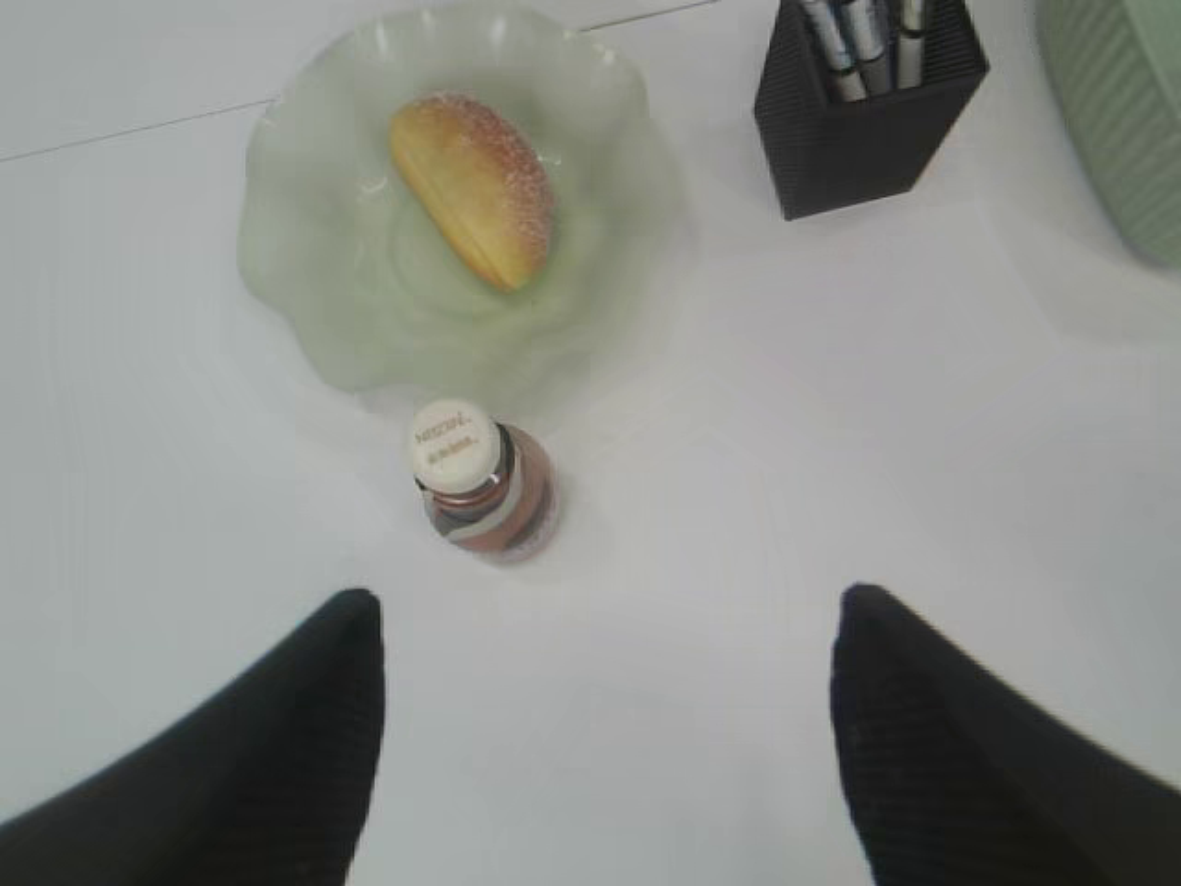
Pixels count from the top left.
Q: Tell me the width of the white cap @ (x=453, y=432) in the real world. In millimetres, please. No need to be exact.
A: 31 millimetres
Q: Which sits closer to the camera, the pen holder @ (x=838, y=155) or the white cap @ (x=453, y=432), in this frame?
A: the white cap
